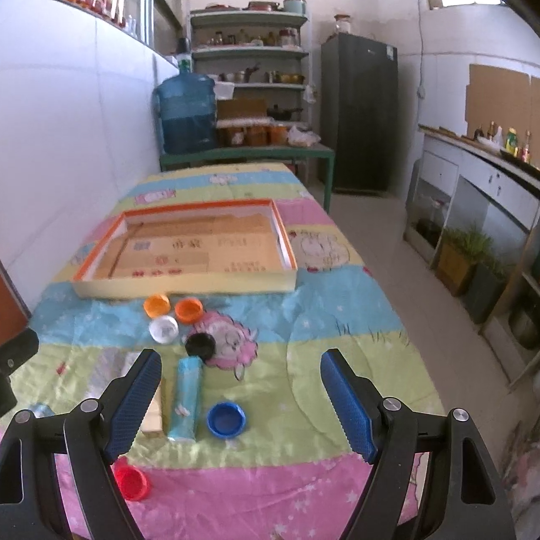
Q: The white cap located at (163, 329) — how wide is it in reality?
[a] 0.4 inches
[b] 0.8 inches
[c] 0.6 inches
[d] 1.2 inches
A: [d] 1.2 inches
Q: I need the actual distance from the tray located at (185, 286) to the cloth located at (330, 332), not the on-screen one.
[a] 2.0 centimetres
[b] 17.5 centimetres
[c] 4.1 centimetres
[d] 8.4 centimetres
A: [b] 17.5 centimetres
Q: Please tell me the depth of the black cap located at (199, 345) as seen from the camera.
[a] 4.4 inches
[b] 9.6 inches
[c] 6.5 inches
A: [b] 9.6 inches
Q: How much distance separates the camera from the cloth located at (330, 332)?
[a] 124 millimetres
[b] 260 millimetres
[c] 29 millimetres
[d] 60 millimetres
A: [b] 260 millimetres
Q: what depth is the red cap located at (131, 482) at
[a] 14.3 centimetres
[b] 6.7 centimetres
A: [a] 14.3 centimetres
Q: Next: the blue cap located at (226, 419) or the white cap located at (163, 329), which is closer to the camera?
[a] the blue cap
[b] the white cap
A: [a] the blue cap
